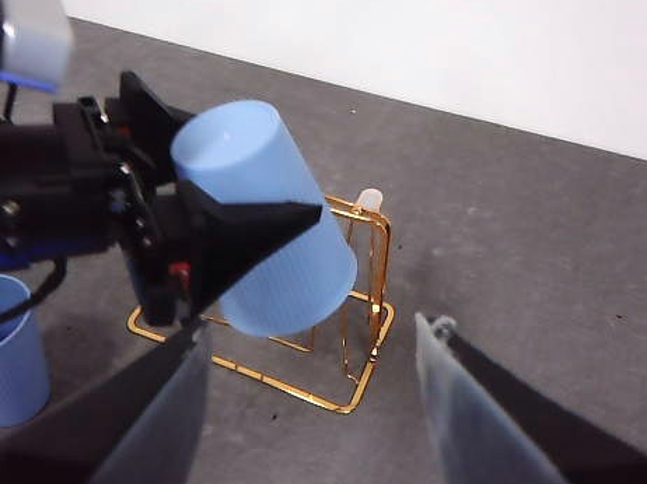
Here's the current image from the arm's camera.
- From the camera, how far is the point at <164, 383>?
- Its depth is about 3.8 in.
- From the camera, how far is the rack at <349, 404>?
- Its depth is about 21.2 in.
- From the camera, how far is the point at <30, 448>?
- Its depth is about 3.1 in.
- From the camera, how far is the held cup at <296, 276>?
- Its depth is about 13.4 in.
- From the camera, how far is the point at <171, 216>?
- Its depth is about 11.0 in.
- From the camera, how far is the point at <172, 202>?
- Its depth is about 11.2 in.
- how far is the held cup at <296, 276> from the point at <30, 448> in real life
- It comes to 10.4 in.
